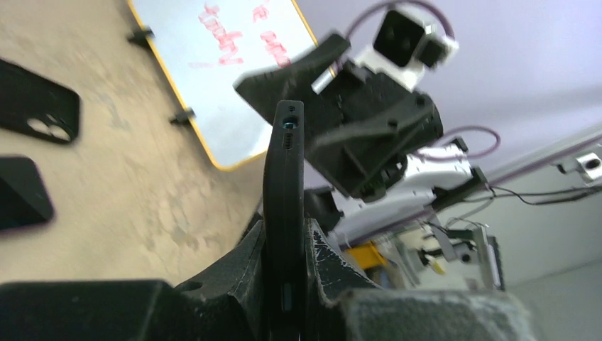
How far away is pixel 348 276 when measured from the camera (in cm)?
7.9

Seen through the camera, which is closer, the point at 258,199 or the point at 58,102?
the point at 58,102

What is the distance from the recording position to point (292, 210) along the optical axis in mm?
90

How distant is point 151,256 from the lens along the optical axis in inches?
14.06

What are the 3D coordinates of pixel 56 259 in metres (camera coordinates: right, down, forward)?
(-0.225, 0.078, 0.272)

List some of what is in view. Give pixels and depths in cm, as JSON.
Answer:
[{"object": "phone", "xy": [284, 178], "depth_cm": 9.2}]

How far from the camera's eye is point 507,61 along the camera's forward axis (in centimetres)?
64.7

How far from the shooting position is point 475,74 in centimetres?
66.7

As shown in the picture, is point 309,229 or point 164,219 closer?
point 309,229

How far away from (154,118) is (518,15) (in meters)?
0.717

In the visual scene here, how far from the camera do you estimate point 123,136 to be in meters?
0.400

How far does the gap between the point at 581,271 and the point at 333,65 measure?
11.601 ft

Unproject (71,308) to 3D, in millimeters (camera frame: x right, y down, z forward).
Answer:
(-24, 14, 31)

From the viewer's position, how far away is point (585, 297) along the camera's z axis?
2.517 m

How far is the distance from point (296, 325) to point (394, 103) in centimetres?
20.3

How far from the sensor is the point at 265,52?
555 millimetres

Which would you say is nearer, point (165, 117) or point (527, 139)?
point (165, 117)

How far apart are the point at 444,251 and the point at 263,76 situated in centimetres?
82.4
